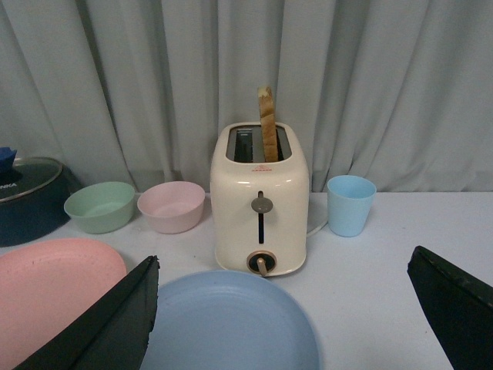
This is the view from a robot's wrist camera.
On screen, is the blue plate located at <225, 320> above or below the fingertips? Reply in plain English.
The blue plate located at <225, 320> appears below the fingertips in the photo.
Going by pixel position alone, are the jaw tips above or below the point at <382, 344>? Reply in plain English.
The jaw tips appear above the point at <382, 344> in the 2D image.
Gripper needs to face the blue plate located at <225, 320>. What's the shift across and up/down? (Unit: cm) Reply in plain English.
Getting the TCP in line with the blue plate located at <225, 320> takes 3.5 centimetres to the left and 25.5 centimetres down.
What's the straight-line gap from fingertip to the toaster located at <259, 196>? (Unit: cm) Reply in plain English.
Right now, the toaster located at <259, 196> is 25.3 centimetres from the gripper tips.
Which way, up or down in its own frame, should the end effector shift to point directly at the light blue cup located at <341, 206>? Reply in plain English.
In the tool frame, pointing straight at the light blue cup located at <341, 206> requires the gripper to move down.
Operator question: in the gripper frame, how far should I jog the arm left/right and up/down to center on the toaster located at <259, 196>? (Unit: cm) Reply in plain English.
The in-plane displacement from the gripper axis to the toaster located at <259, 196> amounts to 0.6 centimetres to the right and 11.5 centimetres down.
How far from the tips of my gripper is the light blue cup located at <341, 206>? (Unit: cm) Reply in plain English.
The light blue cup located at <341, 206> lies roughly 40.0 centimetres from the fingertips.
